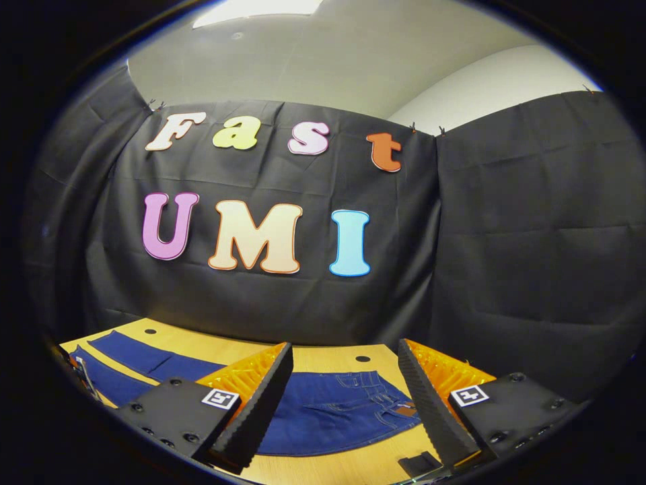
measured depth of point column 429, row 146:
1.005 meters
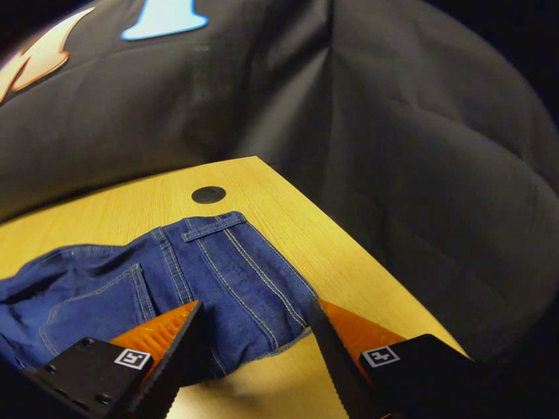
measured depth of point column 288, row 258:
0.209 meters
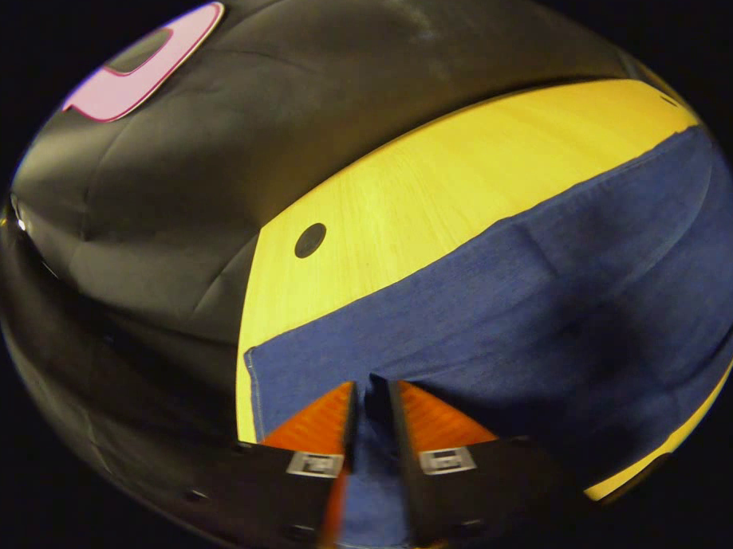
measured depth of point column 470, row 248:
0.192 meters
